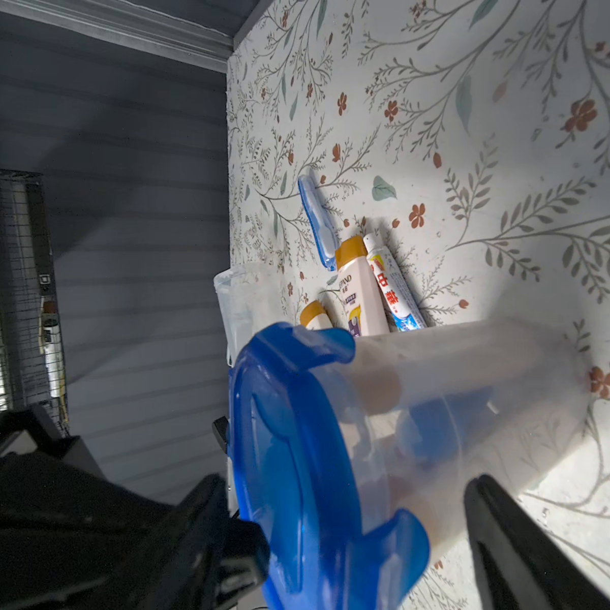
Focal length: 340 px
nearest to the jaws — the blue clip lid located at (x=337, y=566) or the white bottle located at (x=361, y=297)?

blue clip lid

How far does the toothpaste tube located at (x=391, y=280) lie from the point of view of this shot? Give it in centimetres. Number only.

25.3

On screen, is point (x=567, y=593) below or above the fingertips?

below

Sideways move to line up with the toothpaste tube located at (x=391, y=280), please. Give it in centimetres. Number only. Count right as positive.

2.8

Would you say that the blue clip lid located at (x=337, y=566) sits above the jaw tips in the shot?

no

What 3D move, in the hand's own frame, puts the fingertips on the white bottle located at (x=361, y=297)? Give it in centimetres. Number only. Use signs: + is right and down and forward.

0.6, 3.1, 17.9

